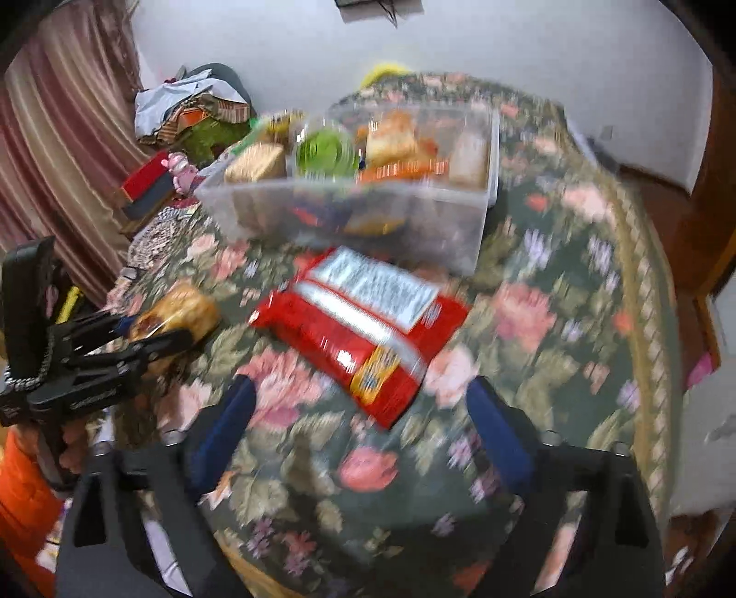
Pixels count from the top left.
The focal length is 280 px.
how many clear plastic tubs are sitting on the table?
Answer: just one
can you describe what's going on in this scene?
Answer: a table with a dark floral cover has a clear plastic tub full of packaged items on it, with a shiny red packet lying in front. a black gripper on the left is by another wrapped item, and more gripper jaws show at the bottom. behind the table there's a pale wall, a striped curtain and a pile of fabric.
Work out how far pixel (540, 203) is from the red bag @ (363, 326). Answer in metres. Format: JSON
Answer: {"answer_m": 0.187}
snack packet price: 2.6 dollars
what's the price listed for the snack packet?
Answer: it's listed at 2.6 dollars.
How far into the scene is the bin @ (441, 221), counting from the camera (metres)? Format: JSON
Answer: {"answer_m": 0.165}
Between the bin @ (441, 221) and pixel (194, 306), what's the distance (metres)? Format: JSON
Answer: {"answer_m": 0.185}
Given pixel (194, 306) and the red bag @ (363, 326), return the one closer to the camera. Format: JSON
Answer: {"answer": "red bag @ (363, 326)"}
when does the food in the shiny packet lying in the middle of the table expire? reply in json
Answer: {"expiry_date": null, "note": "can't tell from the photo"}
